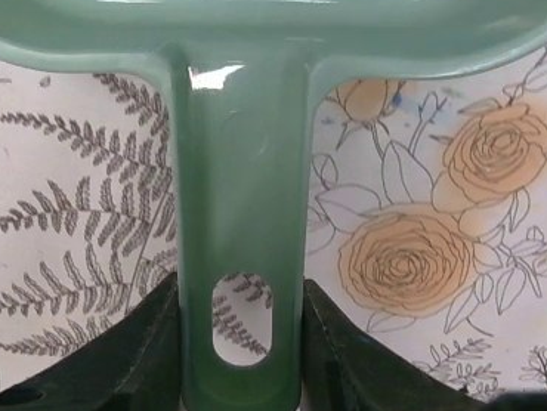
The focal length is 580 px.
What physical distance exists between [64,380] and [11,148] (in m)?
0.098

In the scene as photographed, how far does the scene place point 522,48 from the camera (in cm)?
10.2

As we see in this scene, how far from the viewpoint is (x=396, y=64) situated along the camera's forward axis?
4.06 inches

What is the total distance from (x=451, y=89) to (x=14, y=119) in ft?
0.371

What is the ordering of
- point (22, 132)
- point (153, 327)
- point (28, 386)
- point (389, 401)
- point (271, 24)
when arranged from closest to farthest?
1. point (389, 401)
2. point (28, 386)
3. point (153, 327)
4. point (271, 24)
5. point (22, 132)

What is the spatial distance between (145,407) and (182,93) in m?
0.060

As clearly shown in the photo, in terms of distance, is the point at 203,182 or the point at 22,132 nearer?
the point at 203,182

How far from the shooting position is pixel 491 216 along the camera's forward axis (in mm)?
163

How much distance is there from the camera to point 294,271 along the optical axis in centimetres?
12.1

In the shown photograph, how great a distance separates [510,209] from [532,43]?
0.069 m

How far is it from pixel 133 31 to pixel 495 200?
10.4 cm

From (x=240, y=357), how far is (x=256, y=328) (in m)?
0.014

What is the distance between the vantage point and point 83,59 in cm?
10.3

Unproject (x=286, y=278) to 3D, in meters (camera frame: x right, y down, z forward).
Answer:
(0.003, 0.015, 0.122)

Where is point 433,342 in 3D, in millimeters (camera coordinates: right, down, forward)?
(52, 44, 189)

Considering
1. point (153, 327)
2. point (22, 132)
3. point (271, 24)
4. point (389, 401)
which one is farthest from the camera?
point (22, 132)

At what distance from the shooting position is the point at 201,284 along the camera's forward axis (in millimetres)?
121

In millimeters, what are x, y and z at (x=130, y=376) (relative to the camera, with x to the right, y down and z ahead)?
(-20, 25, 82)

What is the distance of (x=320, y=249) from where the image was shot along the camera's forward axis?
171mm

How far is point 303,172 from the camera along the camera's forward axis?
0.115 m

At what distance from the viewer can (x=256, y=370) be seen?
0.128 metres

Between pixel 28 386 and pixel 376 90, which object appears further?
pixel 376 90

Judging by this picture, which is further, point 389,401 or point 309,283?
point 309,283
